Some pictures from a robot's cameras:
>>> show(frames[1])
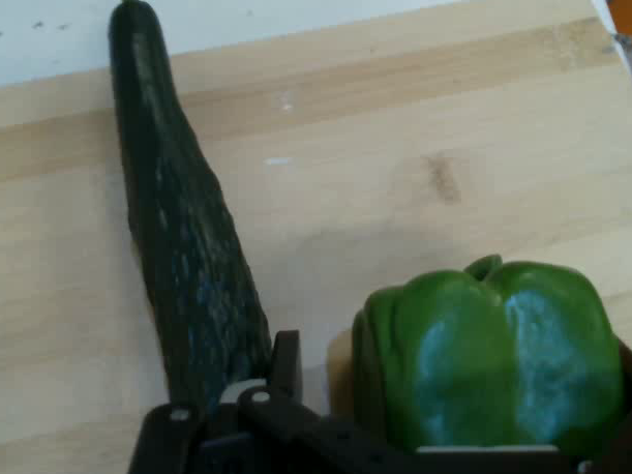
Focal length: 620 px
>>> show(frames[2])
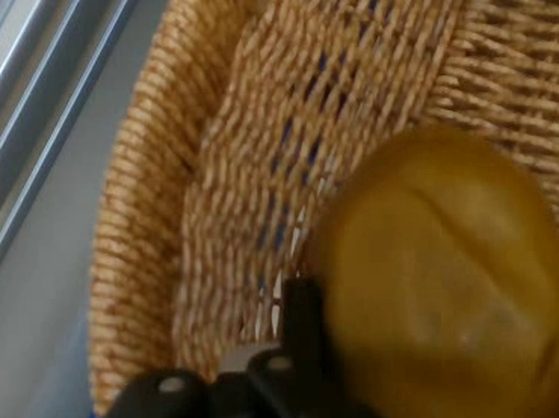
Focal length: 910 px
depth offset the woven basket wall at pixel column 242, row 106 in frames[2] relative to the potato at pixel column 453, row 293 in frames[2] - 2.3 inches
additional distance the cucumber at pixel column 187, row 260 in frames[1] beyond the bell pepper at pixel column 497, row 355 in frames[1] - 1.6 inches
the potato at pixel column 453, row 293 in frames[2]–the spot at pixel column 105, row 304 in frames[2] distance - 2.6 inches
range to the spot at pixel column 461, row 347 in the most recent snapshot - 6.0 inches
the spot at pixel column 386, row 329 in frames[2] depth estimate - 6.3 inches
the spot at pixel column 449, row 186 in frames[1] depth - 9.9 inches
